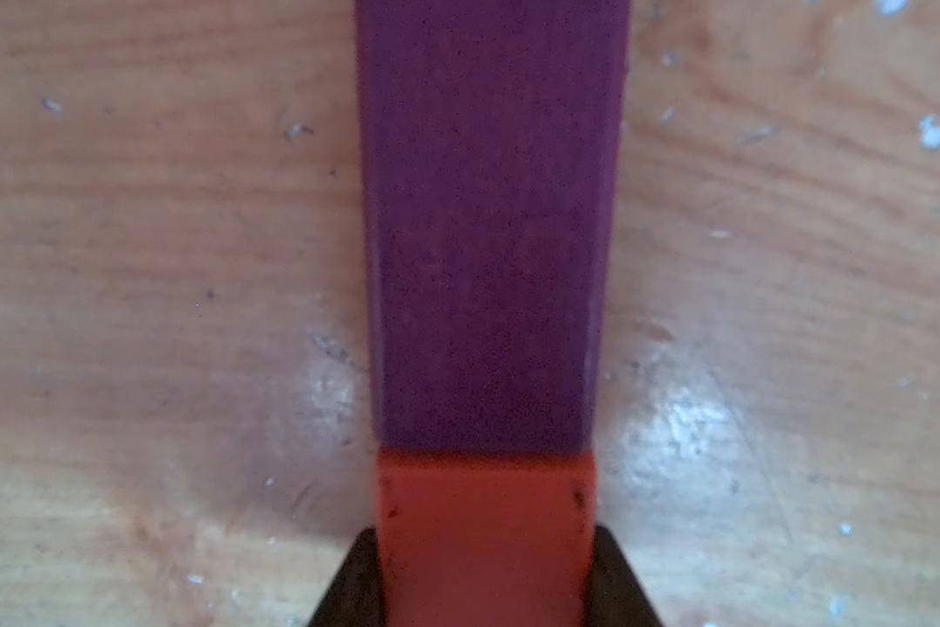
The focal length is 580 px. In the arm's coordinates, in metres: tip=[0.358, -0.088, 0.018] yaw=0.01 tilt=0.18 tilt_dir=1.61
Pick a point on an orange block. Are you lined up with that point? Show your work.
Orange block: at (487, 524)
Going straight down, the gripper lands at: (483, 556)
Error right in the image ≈ 0.000 m
Error up in the image ≈ 0.019 m
Image right, in the arm's axes = (cos(yaw), sin(yaw)) = (cos(0.01), sin(0.01)) = (1.000, 0.010)
Image up, in the arm's axes = (-sin(yaw), cos(yaw)) = (-0.010, 1.000)
Move = error right × image right + error up × image up = 0.000 × (1.000, 0.010) + 0.019 × (-0.010, 1.000) = (0.000, 0.019) m
New position = tip + move = (0.358, -0.088) + (0.000, 0.019) = (0.358, -0.069) m
Length of the move = √(0.000² + 0.019²) = 0.019 m
Lined up (within 0.02 m)? 0.019 < 0.02, so yes
